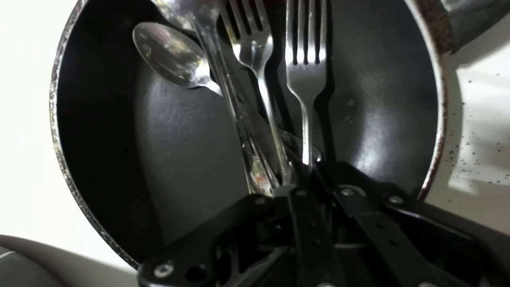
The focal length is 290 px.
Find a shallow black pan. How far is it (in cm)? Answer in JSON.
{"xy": [148, 144], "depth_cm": 19.1}
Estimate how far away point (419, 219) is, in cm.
10.8
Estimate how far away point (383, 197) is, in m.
0.124
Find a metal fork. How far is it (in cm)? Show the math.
Pixel: (305, 55)
Edge pixels: (287, 87), (324, 87)
Span in pixels = 324 - 287 = 37 px
Real span ≈ 2.2 cm
Distance = focal length * real span / span in pixels = 290 * 2.2 / 37 = 17.2 cm
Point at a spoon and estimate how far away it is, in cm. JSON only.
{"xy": [172, 54], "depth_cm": 17.9}
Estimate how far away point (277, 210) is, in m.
0.122
